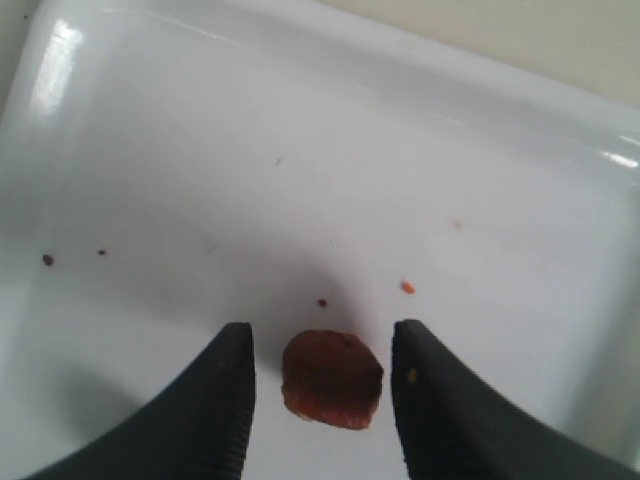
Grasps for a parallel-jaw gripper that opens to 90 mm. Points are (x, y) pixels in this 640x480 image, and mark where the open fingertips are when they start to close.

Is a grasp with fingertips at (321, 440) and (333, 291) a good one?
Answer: Yes

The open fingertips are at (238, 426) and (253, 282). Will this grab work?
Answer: No

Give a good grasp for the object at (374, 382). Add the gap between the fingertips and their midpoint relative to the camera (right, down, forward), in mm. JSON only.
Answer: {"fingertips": [[327, 442], [339, 291]], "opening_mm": 42, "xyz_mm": [4, 40, 134]}

